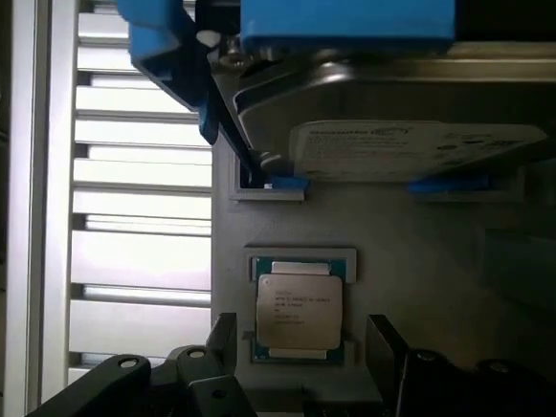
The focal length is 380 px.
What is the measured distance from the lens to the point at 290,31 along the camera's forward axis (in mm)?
45

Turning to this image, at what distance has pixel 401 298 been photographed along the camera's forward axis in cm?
19.8

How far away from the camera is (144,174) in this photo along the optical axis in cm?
20.8

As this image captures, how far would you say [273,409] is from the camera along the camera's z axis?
182 millimetres

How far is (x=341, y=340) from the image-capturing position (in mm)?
189

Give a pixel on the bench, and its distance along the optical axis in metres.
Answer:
(137, 260), 0.208 metres

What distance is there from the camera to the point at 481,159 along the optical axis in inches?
4.75

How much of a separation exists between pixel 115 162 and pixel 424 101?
0.184 meters

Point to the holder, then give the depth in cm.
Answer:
[351, 263], 18.8 cm

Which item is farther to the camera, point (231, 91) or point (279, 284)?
point (279, 284)

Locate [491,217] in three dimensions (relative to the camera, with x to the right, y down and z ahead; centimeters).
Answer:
(11.1, 0.5, 19.6)

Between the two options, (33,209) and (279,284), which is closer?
(279,284)

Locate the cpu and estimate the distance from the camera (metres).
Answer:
[299,311], 0.185 metres

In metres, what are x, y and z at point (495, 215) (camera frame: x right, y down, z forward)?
(0.113, 0.004, 0.196)

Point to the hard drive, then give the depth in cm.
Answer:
(414, 146), 10.3 cm

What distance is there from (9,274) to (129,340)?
78mm

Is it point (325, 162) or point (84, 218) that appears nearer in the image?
point (325, 162)

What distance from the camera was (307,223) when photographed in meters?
0.198

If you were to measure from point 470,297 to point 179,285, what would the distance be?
0.511ft

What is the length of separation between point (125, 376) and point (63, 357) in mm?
155

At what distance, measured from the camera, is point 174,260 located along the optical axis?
20.7 cm
